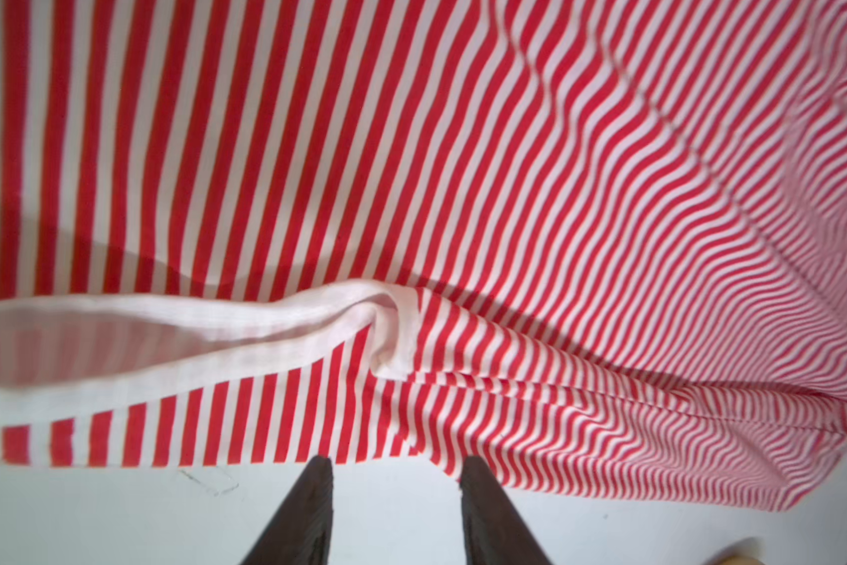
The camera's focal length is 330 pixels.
Next target the striped cloth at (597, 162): what gripper-frame move gets the fingertips there in centimeters? Use a full sentence.
The move is 9.7 cm right, 6.5 cm up and 10.5 cm forward.
